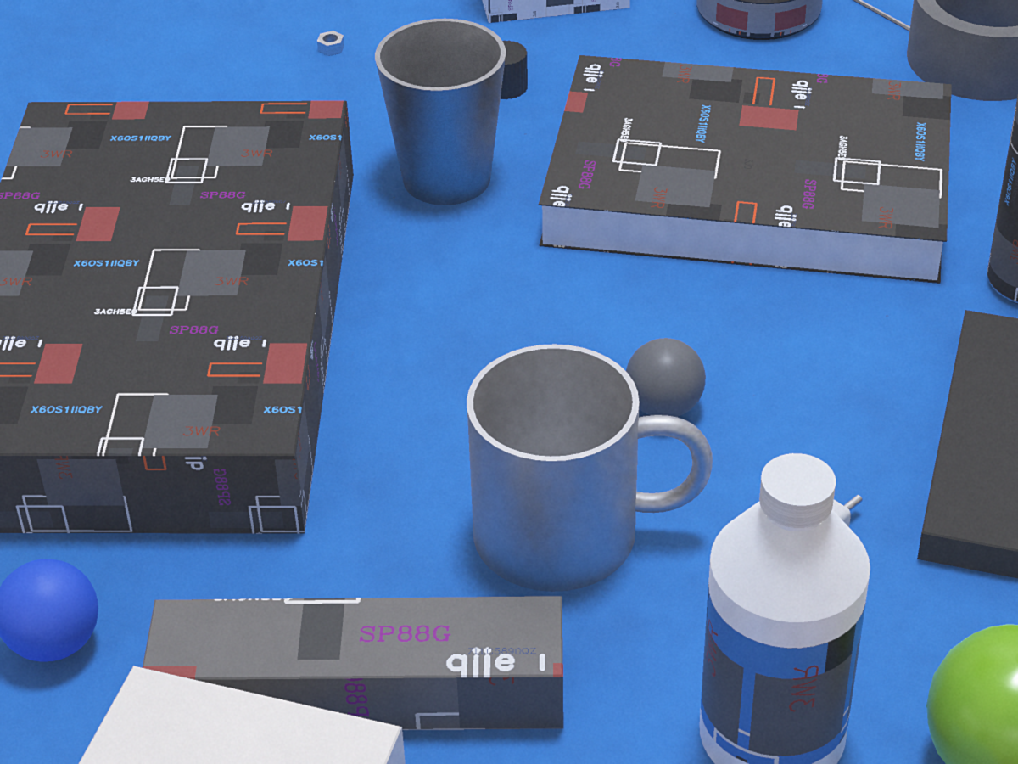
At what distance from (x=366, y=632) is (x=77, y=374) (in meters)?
0.224

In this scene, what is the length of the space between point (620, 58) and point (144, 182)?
32.1cm

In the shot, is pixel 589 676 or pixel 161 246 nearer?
pixel 589 676

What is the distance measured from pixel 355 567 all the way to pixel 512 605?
10.8 centimetres

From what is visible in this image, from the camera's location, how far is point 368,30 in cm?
138.2

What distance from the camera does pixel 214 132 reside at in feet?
3.929

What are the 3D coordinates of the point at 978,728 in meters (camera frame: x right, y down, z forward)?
(0.199, 0.147, 0.861)

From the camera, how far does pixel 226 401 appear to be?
1022mm

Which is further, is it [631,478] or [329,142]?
[329,142]

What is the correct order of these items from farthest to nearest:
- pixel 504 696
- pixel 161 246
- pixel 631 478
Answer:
pixel 161 246 → pixel 631 478 → pixel 504 696

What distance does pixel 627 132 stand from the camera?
1231 mm

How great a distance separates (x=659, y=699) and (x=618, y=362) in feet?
0.782

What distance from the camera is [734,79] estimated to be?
1272 mm

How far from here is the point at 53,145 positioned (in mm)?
1191

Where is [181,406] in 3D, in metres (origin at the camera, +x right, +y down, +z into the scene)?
(-0.165, 0.012, 1.020)

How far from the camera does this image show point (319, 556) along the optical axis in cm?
101.9

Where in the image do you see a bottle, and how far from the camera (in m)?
(783, 623), 0.833 m

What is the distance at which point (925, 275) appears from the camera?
1.167 meters
